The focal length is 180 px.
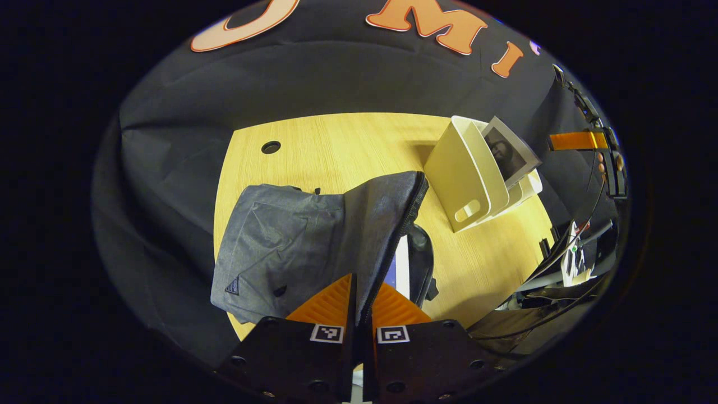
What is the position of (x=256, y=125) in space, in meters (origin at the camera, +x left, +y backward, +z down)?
(0.345, -0.480, -0.311)

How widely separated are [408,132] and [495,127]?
307 millimetres

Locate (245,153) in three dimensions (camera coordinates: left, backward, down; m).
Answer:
(0.325, -0.425, -0.175)

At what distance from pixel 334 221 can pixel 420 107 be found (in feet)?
2.048

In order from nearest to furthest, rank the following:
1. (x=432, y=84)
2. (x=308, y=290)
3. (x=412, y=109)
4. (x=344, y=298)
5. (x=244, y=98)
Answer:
(x=344, y=298) → (x=308, y=290) → (x=244, y=98) → (x=432, y=84) → (x=412, y=109)

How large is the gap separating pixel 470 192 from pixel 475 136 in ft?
0.569

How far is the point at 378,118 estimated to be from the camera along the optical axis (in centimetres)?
57.3

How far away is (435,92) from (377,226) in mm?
693

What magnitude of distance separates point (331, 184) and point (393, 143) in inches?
10.01

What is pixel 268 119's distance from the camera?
468 mm

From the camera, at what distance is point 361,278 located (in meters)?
0.111

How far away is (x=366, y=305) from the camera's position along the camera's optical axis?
0.303 ft

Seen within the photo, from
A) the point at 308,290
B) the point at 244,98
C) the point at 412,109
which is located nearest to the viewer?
the point at 308,290

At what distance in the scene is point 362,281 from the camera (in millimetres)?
108

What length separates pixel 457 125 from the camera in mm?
348

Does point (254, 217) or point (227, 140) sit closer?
point (254, 217)

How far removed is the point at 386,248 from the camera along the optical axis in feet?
0.362

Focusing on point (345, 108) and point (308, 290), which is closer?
point (308, 290)

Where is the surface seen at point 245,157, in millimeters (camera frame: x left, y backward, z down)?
(318, -419, -159)

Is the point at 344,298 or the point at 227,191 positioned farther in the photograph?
the point at 227,191

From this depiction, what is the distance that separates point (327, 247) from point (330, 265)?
3.7 centimetres

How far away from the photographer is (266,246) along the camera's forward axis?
290mm

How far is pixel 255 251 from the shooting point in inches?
11.02
